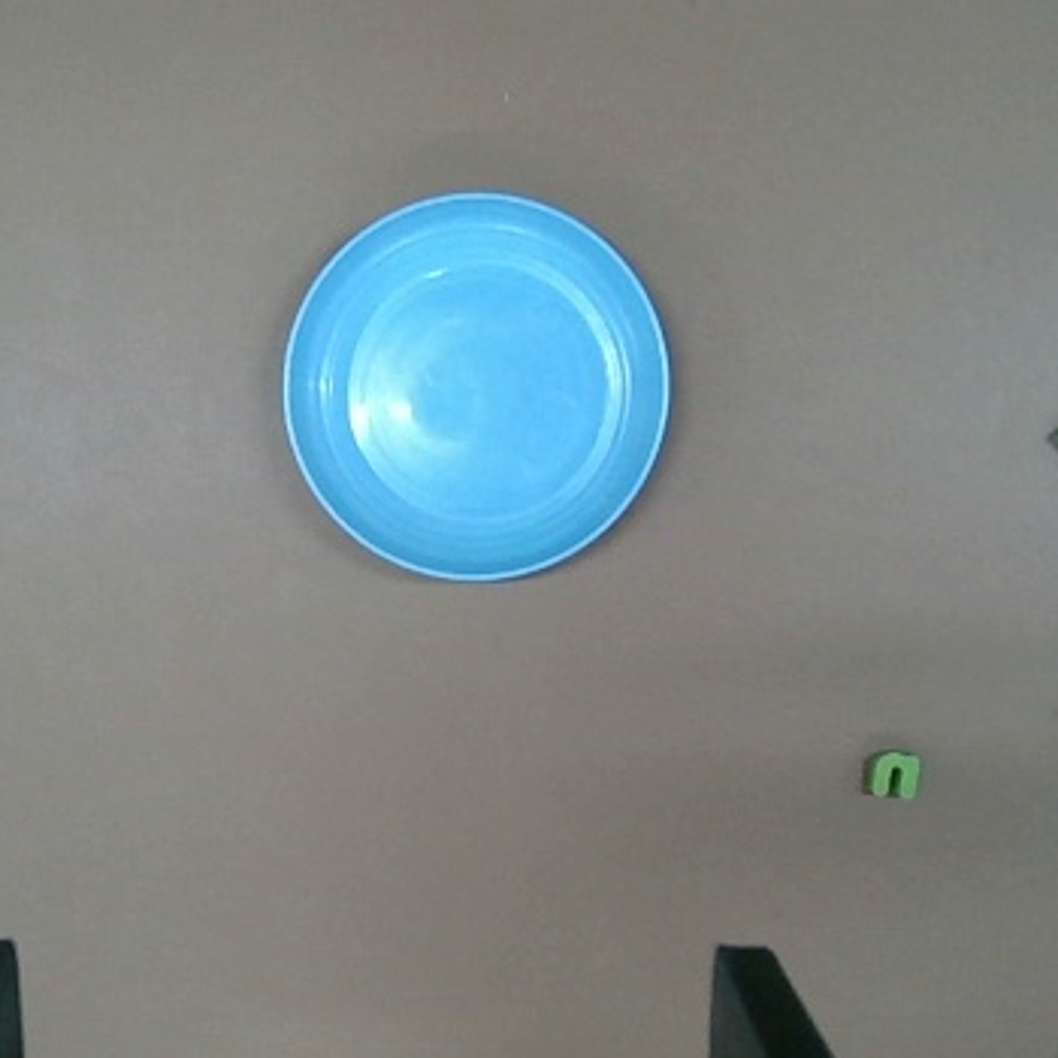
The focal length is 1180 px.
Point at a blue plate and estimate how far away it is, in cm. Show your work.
Location: (479, 367)
Edges: (285, 386), (669, 386)
Apparent size = 669 - 285 = 384 px
Real size ≈ 19.9 cm
Distance from the camera = focal length · real size / apparent size = 1180 · 19.9 / 384 = 61.2 cm
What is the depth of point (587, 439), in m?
0.623
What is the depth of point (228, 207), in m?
0.631
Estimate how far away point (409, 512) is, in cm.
62.6
